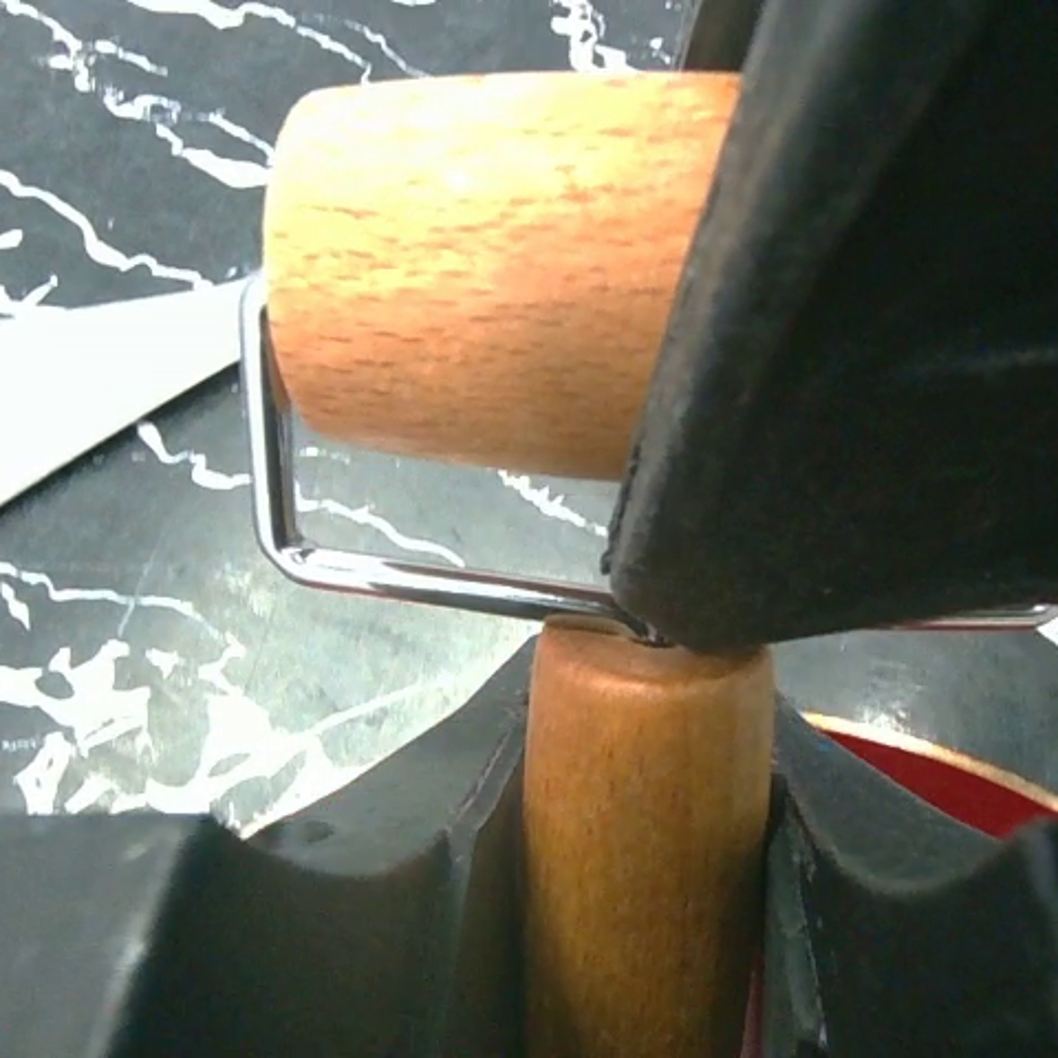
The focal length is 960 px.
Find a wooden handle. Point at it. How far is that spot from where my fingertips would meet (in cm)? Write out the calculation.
Where the fingertips would meet: pixel (630, 652), depth ≈ 14.9 cm
Wooden handle: pixel (486, 199), depth ≈ 6.0 cm
Forward = object depth - fingertip depth = 6.0 - 14.9 = -8.9 cm
Right of the fingertips ≈ -0.8 cm
Down from the fingertips ≈ -3.9 cm
Straight-line distance = √(forward² + right² + down²) = √((-8.9)² + (-0.8)² + (-3.9)²) = 9.7 cm
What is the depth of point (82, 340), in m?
0.24
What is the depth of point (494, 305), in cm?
6.1
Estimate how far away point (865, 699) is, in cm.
22.5
